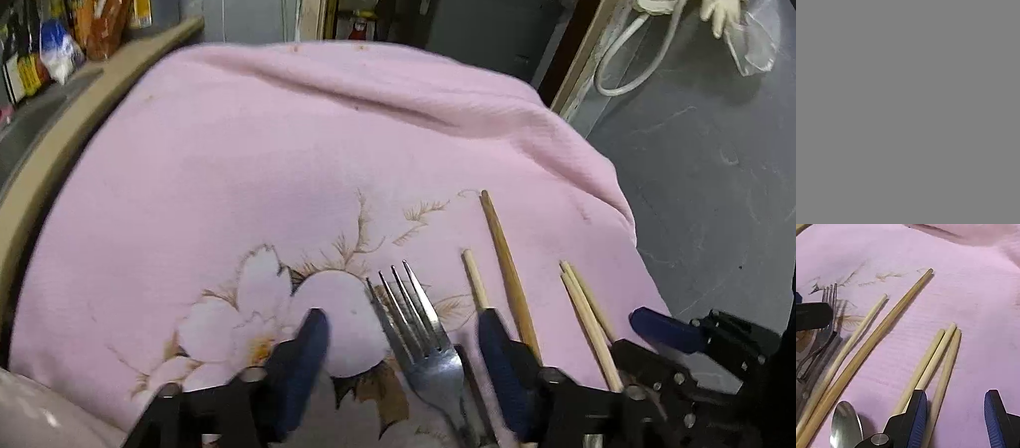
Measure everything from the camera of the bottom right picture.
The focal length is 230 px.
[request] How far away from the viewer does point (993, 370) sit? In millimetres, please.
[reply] Somewhere near 134mm.
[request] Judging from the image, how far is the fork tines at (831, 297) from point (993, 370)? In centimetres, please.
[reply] About 17.0cm.
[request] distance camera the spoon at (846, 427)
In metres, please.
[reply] The spoon at (846, 427) sits about 0.106m away.
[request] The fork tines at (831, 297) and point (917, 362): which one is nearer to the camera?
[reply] The nearer one is point (917, 362).
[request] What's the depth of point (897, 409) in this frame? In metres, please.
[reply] I'd say 0.131m.
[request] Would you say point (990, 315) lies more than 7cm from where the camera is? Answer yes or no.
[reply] Yes
